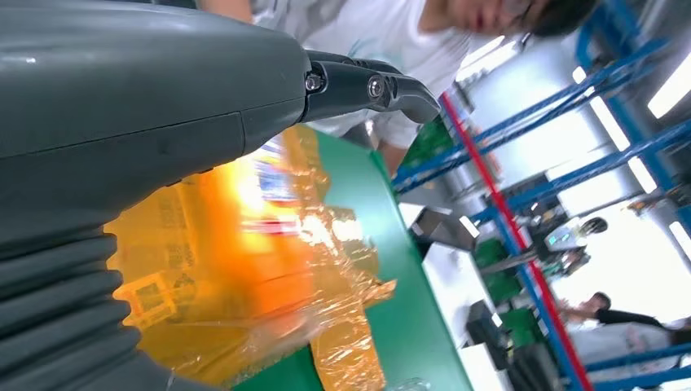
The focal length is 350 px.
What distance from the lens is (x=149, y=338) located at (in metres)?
0.24

